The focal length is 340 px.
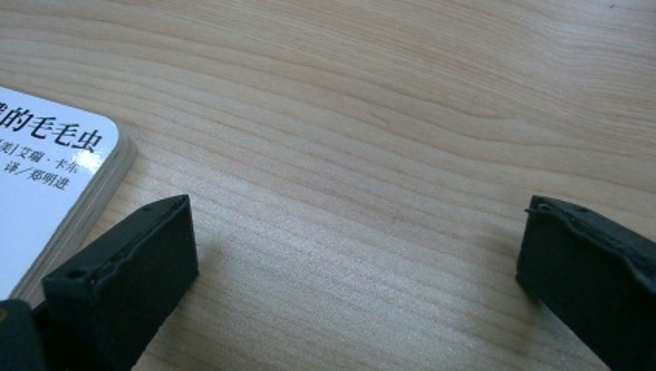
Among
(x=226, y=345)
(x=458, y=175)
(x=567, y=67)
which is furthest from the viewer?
(x=567, y=67)

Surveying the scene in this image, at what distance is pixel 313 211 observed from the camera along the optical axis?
104 mm

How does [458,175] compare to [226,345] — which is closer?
[226,345]

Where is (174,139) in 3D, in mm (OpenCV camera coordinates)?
(-53, -16, 116)

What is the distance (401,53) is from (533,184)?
0.069 m

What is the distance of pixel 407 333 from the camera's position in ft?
0.291

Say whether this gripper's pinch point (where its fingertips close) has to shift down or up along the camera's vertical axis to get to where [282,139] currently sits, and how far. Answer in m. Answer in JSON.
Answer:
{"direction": "up", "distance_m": 0.022}

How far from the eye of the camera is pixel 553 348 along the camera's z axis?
0.285 feet

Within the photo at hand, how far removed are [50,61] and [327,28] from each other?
0.112 m

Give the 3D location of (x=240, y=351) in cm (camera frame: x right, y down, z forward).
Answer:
(-2.2, 4.3, 8.7)

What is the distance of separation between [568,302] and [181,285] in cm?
8.4

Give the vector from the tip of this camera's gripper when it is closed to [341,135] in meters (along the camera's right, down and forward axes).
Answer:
(-0.004, -0.024, 0.004)

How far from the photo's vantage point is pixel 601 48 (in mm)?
135

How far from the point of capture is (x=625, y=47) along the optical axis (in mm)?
136

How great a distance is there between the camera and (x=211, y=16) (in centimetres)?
14.4

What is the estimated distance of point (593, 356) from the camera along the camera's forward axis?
0.283 ft

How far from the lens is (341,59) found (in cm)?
13.2

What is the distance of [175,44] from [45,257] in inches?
3.61

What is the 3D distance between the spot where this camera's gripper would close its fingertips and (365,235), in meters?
0.015

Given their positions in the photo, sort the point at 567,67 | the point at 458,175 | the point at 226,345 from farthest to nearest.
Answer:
1. the point at 567,67
2. the point at 458,175
3. the point at 226,345

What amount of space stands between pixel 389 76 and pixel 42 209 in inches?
4.68

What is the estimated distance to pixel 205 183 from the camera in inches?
4.27

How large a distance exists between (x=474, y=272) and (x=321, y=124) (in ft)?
0.223

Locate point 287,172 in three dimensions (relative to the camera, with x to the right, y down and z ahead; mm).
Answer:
(-13, -4, 110)

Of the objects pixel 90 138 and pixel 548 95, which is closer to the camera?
pixel 90 138

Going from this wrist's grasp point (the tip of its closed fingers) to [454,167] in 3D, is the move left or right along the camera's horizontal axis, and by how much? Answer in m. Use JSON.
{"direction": "right", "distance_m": 0.033}
